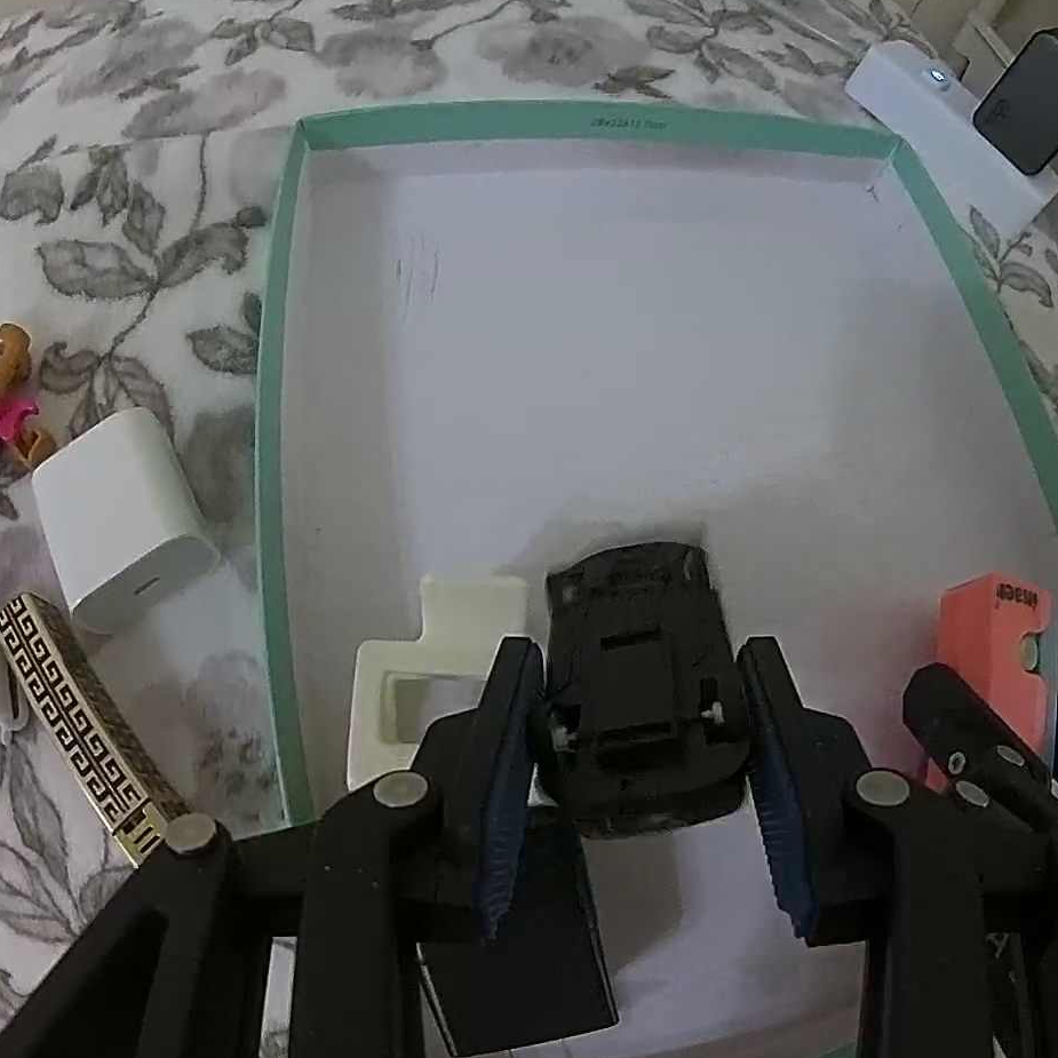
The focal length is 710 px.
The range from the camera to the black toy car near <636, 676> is 4.2 in.
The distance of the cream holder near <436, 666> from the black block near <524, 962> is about 2.6 in.
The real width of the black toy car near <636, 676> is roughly 1.2 in.
